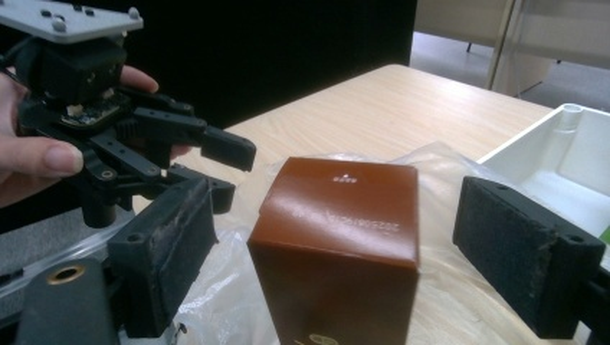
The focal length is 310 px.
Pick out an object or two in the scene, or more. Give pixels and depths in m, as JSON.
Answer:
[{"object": "white tray", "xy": [568, 144], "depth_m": 0.348}, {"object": "brown carton", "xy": [338, 237], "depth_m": 0.094}]

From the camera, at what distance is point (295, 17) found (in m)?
1.311

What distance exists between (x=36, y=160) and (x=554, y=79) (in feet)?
8.085

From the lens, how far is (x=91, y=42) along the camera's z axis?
7.40 inches

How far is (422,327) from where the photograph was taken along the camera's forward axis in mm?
251

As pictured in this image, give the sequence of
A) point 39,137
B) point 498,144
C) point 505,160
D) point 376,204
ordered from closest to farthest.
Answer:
point 376,204 < point 39,137 < point 505,160 < point 498,144

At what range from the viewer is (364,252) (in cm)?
9.0

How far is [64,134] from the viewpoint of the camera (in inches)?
7.18

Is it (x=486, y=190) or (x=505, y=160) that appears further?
(x=505, y=160)

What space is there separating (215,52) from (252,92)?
0.779 ft

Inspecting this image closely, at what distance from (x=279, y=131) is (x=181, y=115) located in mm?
293

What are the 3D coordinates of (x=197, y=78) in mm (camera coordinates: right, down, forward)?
(-418, -371, 1217)

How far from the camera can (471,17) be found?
61.83 inches

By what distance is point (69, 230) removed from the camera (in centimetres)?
128.1

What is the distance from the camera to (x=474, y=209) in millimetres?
90

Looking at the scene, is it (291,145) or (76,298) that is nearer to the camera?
(76,298)

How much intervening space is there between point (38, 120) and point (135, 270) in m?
0.176

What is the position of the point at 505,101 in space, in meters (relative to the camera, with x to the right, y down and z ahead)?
(0.340, -0.122, 0.525)
